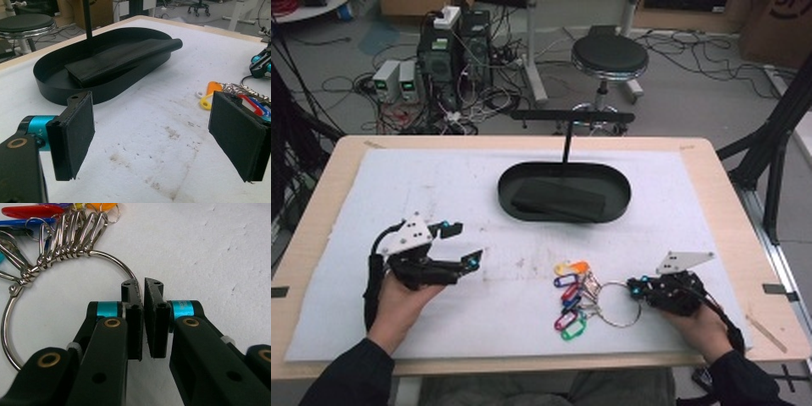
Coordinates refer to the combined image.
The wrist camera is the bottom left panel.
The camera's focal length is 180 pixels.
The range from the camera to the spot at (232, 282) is 12 cm.
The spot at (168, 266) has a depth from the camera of 12 cm.
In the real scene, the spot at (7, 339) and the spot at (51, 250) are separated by 6 cm, point to point.
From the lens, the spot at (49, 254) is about 12 cm away.
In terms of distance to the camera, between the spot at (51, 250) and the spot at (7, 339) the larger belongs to the spot at (51, 250).
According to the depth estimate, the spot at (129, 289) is 9 cm from the camera.
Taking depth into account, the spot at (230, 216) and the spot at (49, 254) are 14 cm apart.
